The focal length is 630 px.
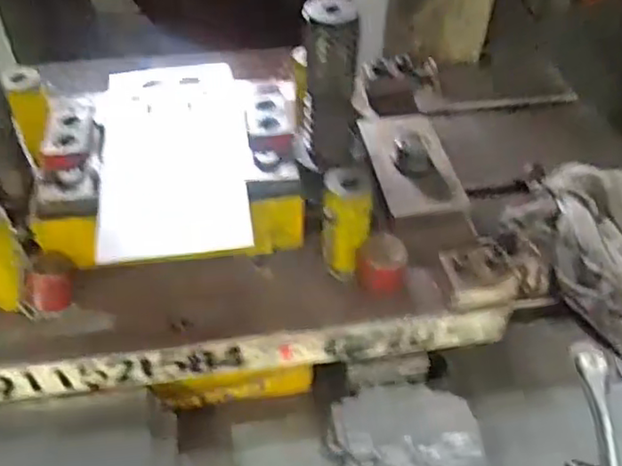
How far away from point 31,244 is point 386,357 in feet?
1.101

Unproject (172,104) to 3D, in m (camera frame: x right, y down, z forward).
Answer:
(-0.137, -0.127, 0.617)

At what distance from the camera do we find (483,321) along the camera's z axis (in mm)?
573

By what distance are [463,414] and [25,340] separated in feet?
1.309

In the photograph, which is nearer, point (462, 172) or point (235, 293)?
point (235, 293)

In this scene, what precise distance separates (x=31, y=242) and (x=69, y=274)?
0.046 metres

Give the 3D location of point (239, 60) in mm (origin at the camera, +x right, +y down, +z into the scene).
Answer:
(-181, -438, 1591)

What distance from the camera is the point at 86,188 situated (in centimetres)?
53.5

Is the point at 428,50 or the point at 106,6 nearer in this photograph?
the point at 428,50

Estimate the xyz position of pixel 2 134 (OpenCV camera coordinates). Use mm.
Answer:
(-266, -85, 535)

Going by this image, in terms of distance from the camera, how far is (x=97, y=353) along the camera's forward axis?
1.778ft

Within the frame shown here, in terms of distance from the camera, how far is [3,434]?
0.553 metres

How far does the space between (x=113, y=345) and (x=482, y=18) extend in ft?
2.553

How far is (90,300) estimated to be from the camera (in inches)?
21.80

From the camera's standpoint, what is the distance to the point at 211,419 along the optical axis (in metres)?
0.612

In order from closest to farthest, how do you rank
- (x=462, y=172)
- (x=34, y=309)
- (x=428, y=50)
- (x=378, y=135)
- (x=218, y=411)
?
(x=34, y=309)
(x=218, y=411)
(x=378, y=135)
(x=462, y=172)
(x=428, y=50)

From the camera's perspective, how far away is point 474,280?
0.553 metres

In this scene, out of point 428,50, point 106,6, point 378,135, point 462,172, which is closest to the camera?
point 378,135

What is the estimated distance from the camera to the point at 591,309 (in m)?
0.684

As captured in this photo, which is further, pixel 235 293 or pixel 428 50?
pixel 428 50

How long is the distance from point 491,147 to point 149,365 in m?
0.596

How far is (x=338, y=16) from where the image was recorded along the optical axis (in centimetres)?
52.0

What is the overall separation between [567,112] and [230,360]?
0.671 metres
